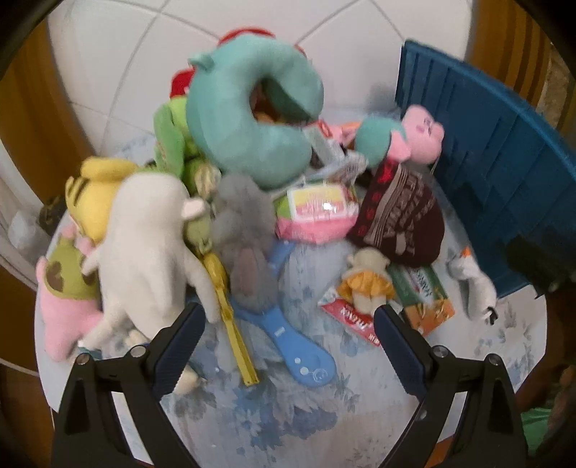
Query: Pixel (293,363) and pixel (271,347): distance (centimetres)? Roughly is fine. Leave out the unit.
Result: 4
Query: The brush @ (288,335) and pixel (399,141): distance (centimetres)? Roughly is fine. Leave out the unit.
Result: 36
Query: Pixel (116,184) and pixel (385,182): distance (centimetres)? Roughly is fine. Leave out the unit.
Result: 48
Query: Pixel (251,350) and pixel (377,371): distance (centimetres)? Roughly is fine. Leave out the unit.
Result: 17
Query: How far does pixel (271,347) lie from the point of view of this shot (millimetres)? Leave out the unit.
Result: 273
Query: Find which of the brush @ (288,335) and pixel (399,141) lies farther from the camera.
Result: pixel (399,141)
